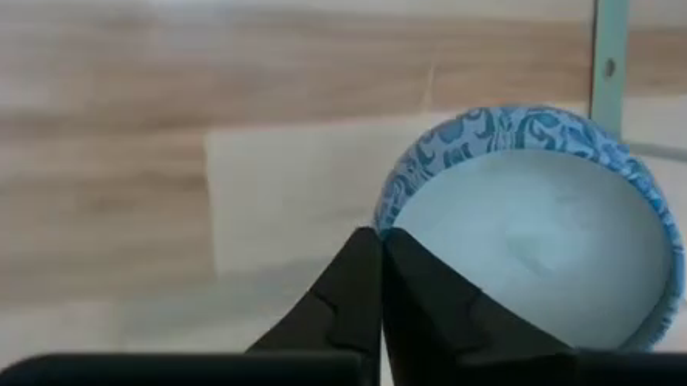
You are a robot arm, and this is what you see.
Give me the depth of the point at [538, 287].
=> 136 mm
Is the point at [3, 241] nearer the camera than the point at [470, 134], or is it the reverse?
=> the point at [470, 134]
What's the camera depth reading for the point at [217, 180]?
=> 172 mm
